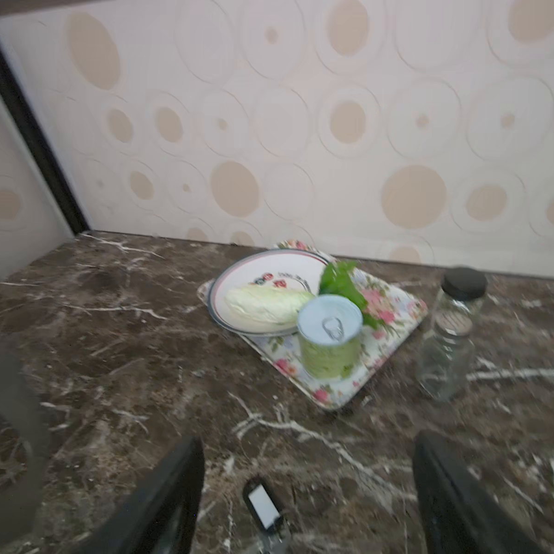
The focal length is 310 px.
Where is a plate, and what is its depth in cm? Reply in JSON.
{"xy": [275, 268], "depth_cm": 53.0}
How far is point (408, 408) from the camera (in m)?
0.330
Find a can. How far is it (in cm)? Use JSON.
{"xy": [330, 318], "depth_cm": 35.1}
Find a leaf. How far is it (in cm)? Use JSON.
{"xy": [337, 283], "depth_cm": 38.0}
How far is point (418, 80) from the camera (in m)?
0.431
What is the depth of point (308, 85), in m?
0.475
